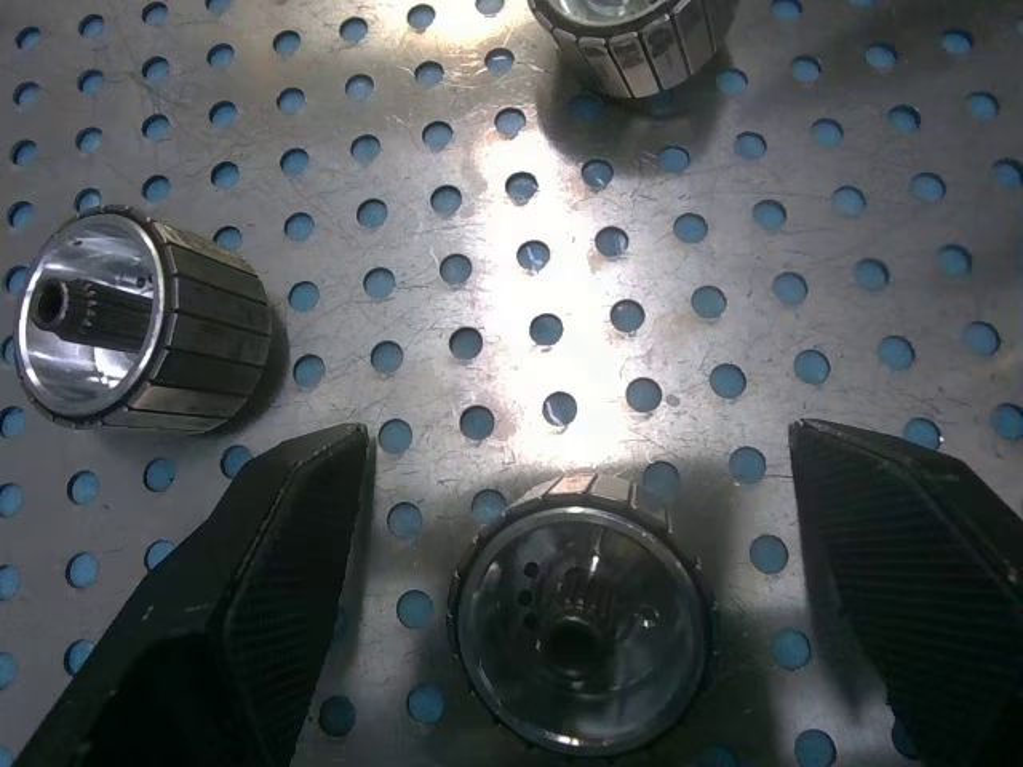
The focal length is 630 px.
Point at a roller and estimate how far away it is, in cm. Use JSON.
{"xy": [579, 614], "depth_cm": 8.2}
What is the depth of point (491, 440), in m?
0.11
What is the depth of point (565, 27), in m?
0.10
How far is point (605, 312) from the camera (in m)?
0.11
